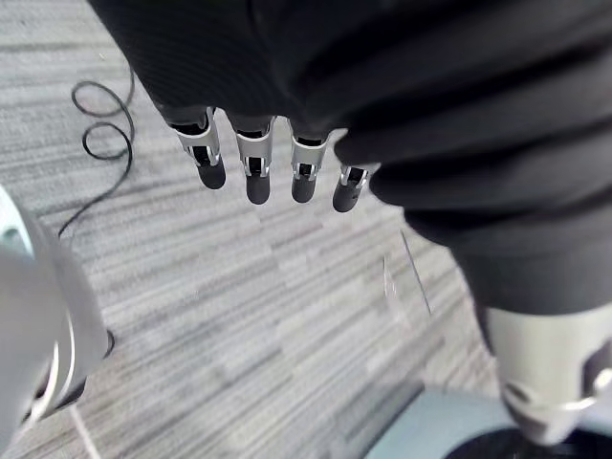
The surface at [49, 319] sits 200mm from the camera.
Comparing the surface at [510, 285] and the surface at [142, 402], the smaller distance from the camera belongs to the surface at [510, 285].
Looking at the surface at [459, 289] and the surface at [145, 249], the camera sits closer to the surface at [145, 249].
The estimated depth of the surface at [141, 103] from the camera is 600mm.
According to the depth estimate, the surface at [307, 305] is 753mm from the camera.
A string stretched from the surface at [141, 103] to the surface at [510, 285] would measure 728mm.
